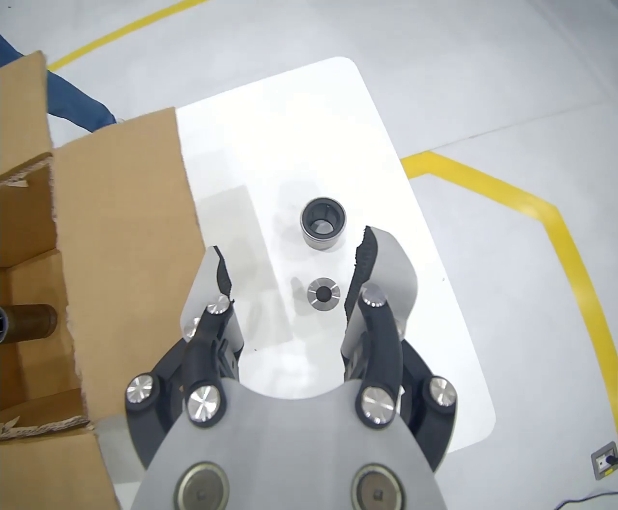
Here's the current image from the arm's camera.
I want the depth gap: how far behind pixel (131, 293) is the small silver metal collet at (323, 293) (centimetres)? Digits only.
10.0

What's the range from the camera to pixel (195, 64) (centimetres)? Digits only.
113.7

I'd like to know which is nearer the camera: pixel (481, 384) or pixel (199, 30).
pixel (481, 384)

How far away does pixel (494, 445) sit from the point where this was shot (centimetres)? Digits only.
71.7

